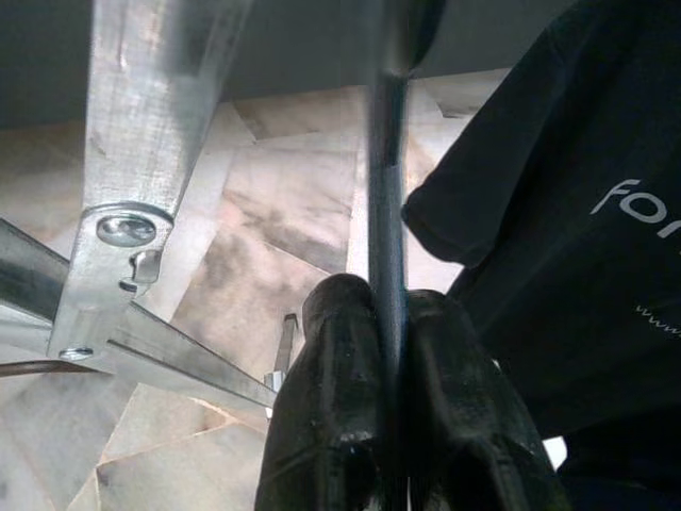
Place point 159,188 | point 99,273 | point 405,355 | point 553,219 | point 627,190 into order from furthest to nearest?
point 553,219 → point 627,190 → point 99,273 → point 159,188 → point 405,355

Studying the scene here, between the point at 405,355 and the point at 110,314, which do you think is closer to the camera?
the point at 405,355

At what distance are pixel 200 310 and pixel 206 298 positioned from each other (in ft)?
0.090

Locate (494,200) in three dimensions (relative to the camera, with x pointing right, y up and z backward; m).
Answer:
(0.108, 0.040, -0.307)

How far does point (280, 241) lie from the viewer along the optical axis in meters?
0.949

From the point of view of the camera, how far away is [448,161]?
1.079ft

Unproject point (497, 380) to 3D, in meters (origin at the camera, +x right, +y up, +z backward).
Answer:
(0.023, -0.018, -0.064)

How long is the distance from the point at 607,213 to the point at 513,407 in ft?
0.865

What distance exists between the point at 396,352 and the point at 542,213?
0.267 meters

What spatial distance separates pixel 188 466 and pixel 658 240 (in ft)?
2.464

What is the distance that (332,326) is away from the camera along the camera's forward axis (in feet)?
0.238

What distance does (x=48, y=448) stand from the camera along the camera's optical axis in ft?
2.421

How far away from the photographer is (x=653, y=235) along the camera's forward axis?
27.2cm

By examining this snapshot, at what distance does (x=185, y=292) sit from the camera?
2.885 ft

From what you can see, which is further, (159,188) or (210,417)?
(210,417)

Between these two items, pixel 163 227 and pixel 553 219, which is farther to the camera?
pixel 553 219

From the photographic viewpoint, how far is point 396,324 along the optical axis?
0.245 feet

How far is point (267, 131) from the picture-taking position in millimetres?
1113

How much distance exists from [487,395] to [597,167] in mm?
249

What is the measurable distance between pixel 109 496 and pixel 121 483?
2.4 centimetres

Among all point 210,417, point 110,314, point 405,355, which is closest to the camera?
point 405,355

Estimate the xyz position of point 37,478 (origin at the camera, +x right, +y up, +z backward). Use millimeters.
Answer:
(-511, -369, -715)

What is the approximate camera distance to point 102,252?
111 millimetres
